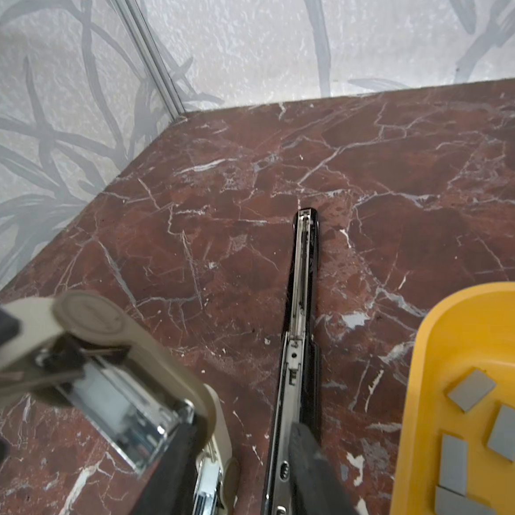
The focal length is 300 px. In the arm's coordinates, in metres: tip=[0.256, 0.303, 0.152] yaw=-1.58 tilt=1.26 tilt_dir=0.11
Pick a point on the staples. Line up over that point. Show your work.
Staples: at (509, 430)
Where the gripper would land: (318, 506)
Gap right in the picture ≈ 0.118 m
Gap up in the picture ≈ 0.026 m
Picture right, in the arm's axes = (cos(yaw), sin(yaw)) = (cos(-1.58), sin(-1.58)) = (-0.009, -1.000)
Picture up, in the arm's axes = (-sin(yaw), cos(yaw)) = (1.000, -0.009)
Move = gap right · picture right + gap up · picture up = 0.118 · (-0.009, -1.000) + 0.026 · (1.000, -0.009) = (0.025, -0.118) m
Goal = tip + move = (0.256, 0.303) + (0.025, -0.118) = (0.281, 0.185) m
Distance to move = √(0.025² + (-0.118)²) = 0.121 m
Lined up before moving (within 0.02 m)? 0.121 ≥ 0.02, so no
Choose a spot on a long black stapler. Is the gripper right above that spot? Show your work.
Long black stapler: at (301, 275)
Where the gripper would land: (318, 506)
Gap right in the picture ≈ 0.021 m (as if seen from straight overhead; perspective puts the point's pixel left of the landing spot)
Gap up in the picture ≈ 0.152 m
Picture right, in the arm's axes = (cos(yaw), sin(yaw)) = (cos(-1.58), sin(-1.58)) = (-0.009, -1.000)
Picture up, in the arm's axes = (-sin(yaw), cos(yaw)) = (1.000, -0.009)
Move = gap right · picture right + gap up · picture up = 0.021 · (-0.009, -1.000) + 0.152 · (1.000, -0.009) = (0.152, -0.022) m
Goal = tip + move = (0.256, 0.303) + (0.152, -0.022) = (0.408, 0.281) m
Distance to move = √(0.152² + (-0.022)²) = 0.154 m
Lined up (within 0.02 m)? 0.154 ≥ 0.02, so no
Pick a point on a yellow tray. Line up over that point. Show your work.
Yellow tray: at (422, 366)
Where the gripper would land: (318, 506)
Gap right in the picture ≈ 0.076 m
Gap up in the picture ≈ 0.043 m
Picture right, in the arm's axes = (cos(yaw), sin(yaw)) = (cos(-1.58), sin(-1.58)) = (-0.009, -1.000)
Picture up, in the arm's axes = (-sin(yaw), cos(yaw)) = (1.000, -0.009)
Move = gap right · picture right + gap up · picture up = 0.076 · (-0.009, -1.000) + 0.043 · (1.000, -0.009) = (0.042, -0.076) m
Goal = tip + move = (0.256, 0.303) + (0.042, -0.076) = (0.298, 0.227) m
Distance to move = √(0.042² + (-0.076)²) = 0.087 m
Lined up before moving (within 0.02 m)? 0.087 ≥ 0.02, so no
